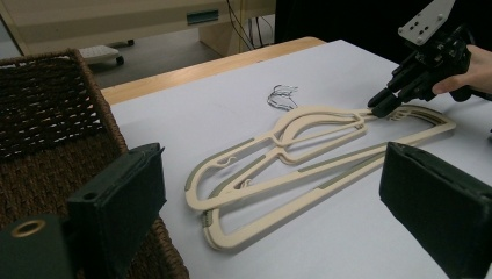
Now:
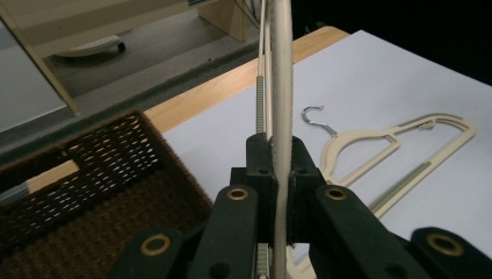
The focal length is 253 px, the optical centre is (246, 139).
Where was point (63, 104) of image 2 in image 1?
hidden
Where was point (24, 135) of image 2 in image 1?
hidden
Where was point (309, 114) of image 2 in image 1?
[277, 98]
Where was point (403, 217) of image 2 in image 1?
[360, 198]
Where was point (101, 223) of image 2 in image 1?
[15, 177]
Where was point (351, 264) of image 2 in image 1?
on the gripper
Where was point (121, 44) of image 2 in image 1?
[119, 58]
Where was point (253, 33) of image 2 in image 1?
hidden
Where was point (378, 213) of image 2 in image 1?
[333, 190]
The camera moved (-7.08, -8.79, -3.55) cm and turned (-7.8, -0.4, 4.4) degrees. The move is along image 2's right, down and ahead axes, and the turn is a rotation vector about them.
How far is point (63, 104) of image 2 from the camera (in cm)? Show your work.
Same point in image 1: hidden, so can't triangulate
Estimated depth ~ 128.2 cm
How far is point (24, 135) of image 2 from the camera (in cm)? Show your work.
Same point in image 1: hidden, so can't triangulate
Estimated depth ~ 125.0 cm
